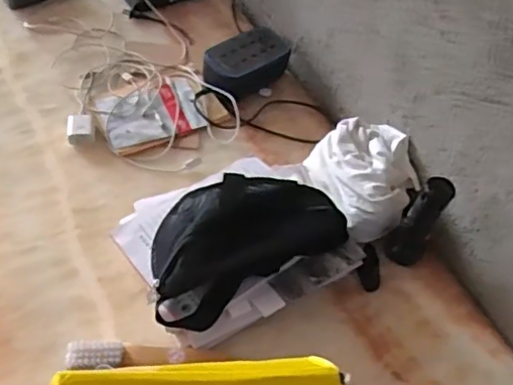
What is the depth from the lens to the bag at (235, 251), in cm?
79.2
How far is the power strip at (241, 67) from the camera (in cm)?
103.3
